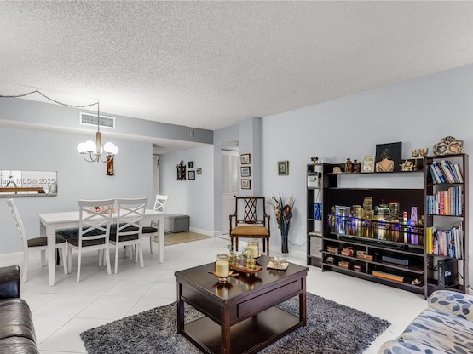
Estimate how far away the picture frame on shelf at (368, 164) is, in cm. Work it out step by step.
Endpoints: (367, 155), (367, 172)
Actual span ≈ 22.0 cm
Apparent span = 172 − 155 = 17 px
Focal length ≈ 270 px
Depth = focal length × actual span ÷ apparent span = 270 × 22.0 ÷ 17 = 349.4 cm
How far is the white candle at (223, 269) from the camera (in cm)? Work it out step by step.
Endpoints: (222, 260), (222, 277)
Actual span ≈ 13.3 cm
Apparent span = 277 − 260 = 17 px
Depth = focal length × actual span ÷ apparent span = 270 × 13.3 ÷ 17 = 211.2 cm
